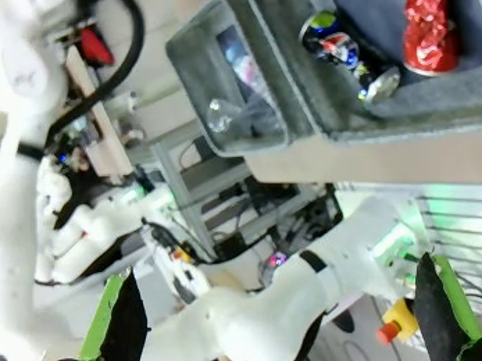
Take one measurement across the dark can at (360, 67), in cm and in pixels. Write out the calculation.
True size ≈ 12.0 cm
Opposite edges: (309, 20), (391, 95)
Size in the image = √((391 − 309)² + (95 − 20)²) = 111 px
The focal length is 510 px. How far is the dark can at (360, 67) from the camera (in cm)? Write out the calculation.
Distance = focal length × true size ÷ size in the image = 510 × 12.0 ÷ 111 = 55.1 cm
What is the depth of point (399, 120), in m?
0.548
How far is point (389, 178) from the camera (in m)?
0.642
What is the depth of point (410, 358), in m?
2.843
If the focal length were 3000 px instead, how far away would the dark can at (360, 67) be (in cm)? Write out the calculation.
Distance = focal length × true size ÷ size in the image = 3000 × 12.0 ÷ 111 = 324.3 cm
